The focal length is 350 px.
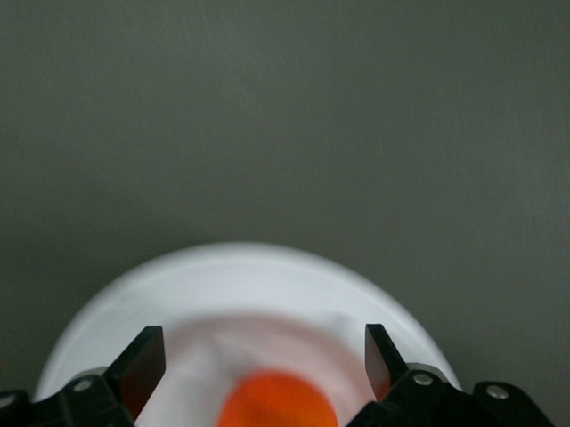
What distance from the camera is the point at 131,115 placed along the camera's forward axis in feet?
0.653

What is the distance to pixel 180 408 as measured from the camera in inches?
7.62

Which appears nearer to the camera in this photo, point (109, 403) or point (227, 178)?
point (109, 403)

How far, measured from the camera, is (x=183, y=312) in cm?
17.1

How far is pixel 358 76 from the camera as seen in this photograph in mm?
187

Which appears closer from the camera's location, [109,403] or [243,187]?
[109,403]

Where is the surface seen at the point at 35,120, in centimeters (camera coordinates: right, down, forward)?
(-15.1, -5.8, 20.4)

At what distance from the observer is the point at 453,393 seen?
0.104 metres

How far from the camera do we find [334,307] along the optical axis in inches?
6.40

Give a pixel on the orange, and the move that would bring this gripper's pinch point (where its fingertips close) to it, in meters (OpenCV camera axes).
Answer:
[277,403], offset (0.005, 0.040, 0.024)

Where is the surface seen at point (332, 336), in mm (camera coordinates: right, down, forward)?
(22, 58, 168)

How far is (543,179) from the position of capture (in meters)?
0.181

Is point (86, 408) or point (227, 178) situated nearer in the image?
point (86, 408)

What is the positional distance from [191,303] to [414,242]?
0.398ft

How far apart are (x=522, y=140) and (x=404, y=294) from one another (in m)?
0.103

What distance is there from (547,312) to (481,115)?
0.112 m

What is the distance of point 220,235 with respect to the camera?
0.198 metres

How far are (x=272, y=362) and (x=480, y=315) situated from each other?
0.383 ft
